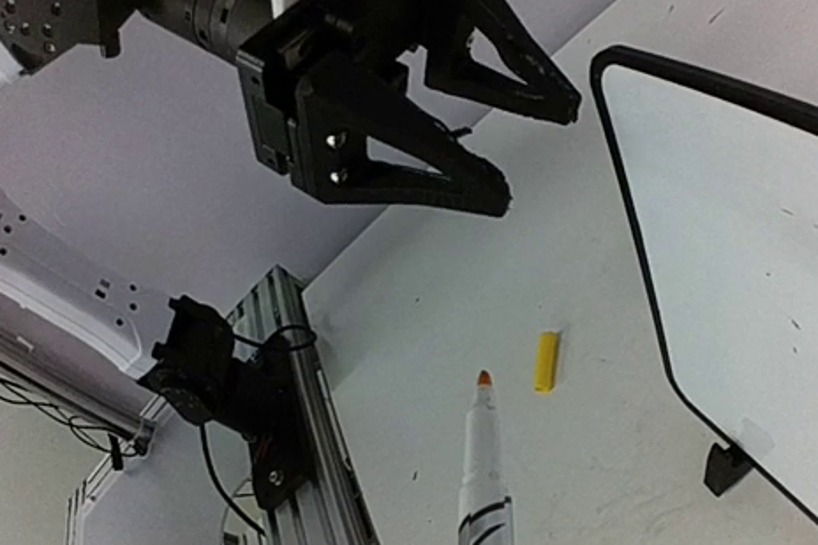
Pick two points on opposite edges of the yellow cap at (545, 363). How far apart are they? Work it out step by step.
Real size ≈ 4.4 cm
Endpoints: (543, 394), (549, 332)
Size in the image = √((549 − 543)² + (394 − 332)²) = 62 px
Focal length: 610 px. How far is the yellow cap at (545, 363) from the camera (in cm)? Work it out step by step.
Depth = focal length × real size / size in the image = 610 × 4.4 / 62 = 43.3 cm
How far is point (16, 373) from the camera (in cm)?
57.8
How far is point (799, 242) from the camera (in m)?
0.159
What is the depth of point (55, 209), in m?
0.546
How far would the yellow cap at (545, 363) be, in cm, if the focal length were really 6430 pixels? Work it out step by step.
Depth = focal length × real size / size in the image = 6430 × 4.4 / 62 = 456.3 cm
